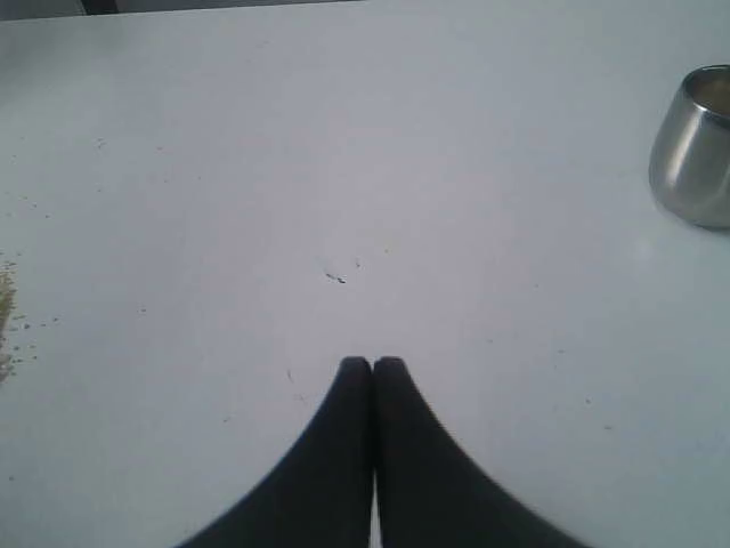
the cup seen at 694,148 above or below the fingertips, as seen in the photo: Above.
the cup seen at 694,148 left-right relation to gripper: Right.
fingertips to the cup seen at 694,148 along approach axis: 206 millimetres.
